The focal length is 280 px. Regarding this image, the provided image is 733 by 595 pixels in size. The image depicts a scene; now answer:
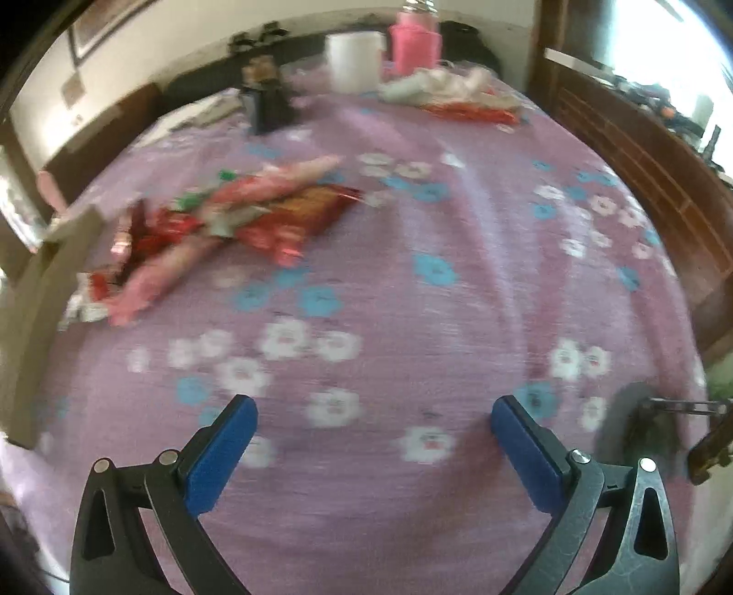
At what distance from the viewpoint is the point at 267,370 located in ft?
0.423

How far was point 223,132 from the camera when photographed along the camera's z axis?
0.978 ft

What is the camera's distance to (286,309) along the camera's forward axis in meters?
0.147

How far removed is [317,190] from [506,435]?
171mm

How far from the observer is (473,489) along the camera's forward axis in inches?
3.83

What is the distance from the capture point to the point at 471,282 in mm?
148

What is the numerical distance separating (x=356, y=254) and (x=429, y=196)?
0.243 feet

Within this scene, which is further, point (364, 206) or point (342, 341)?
point (364, 206)

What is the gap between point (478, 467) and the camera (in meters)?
0.102

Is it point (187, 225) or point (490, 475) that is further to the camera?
point (187, 225)

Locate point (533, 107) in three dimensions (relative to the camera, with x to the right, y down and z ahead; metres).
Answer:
(0.240, -0.312, 0.287)

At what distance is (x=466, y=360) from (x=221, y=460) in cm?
11.1

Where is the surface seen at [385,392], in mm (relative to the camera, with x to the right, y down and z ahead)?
(5, 34, 122)

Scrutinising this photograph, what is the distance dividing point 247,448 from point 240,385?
3.2 cm

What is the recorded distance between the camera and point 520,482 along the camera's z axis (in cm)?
9.6

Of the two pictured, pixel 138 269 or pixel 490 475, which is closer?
pixel 490 475

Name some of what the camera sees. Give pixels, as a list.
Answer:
- box wall [41, 293]

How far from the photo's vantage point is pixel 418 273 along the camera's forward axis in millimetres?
153
